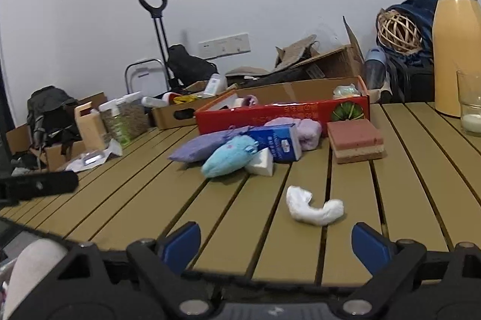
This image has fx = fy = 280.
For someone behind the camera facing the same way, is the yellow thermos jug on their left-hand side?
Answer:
no
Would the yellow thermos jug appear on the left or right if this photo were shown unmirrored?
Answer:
right
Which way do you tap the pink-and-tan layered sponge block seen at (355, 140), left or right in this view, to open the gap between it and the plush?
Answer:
right
